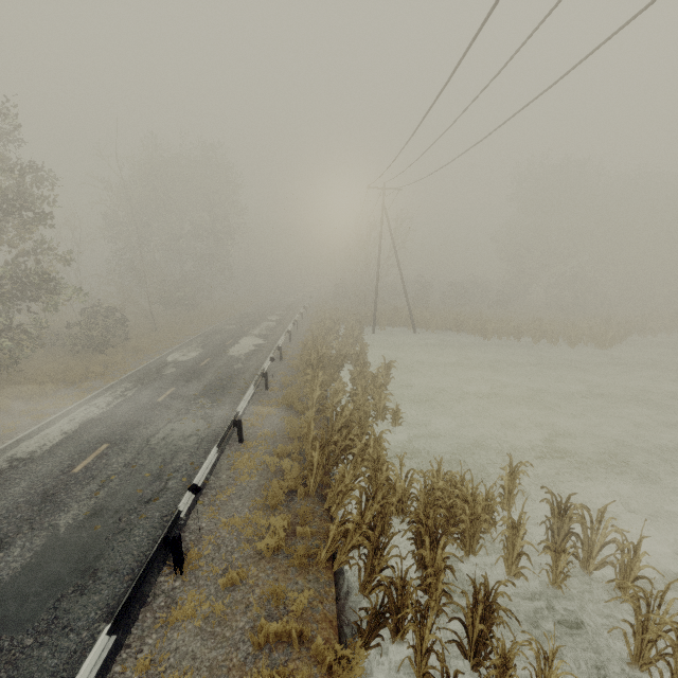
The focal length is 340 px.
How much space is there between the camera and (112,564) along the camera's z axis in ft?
22.6

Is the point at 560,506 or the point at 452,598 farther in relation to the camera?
the point at 560,506

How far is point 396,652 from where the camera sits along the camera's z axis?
232 inches

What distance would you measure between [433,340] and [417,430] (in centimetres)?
1550

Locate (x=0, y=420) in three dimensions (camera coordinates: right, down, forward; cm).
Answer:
(-1361, 326, 1363)

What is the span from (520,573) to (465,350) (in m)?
19.7

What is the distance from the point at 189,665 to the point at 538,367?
22.1 meters

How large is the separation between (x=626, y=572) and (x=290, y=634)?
6.27 metres

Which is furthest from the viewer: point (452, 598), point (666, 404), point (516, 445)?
point (666, 404)

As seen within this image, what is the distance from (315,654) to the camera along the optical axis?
18.1ft

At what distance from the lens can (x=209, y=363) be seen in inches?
787

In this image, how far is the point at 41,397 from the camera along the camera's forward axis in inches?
627

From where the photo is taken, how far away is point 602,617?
21.4 feet

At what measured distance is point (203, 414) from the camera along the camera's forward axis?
13508mm

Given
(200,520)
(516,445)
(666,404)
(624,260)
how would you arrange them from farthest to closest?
(624,260) > (666,404) > (516,445) > (200,520)

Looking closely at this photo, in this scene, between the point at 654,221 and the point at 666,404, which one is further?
the point at 654,221

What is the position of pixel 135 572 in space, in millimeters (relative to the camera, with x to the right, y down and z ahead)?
(-4051, 4640, 6734)

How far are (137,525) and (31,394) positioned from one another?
12197 mm

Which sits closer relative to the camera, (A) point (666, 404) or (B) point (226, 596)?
(B) point (226, 596)

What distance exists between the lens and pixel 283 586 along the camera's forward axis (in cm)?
657

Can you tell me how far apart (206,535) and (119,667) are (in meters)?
2.67
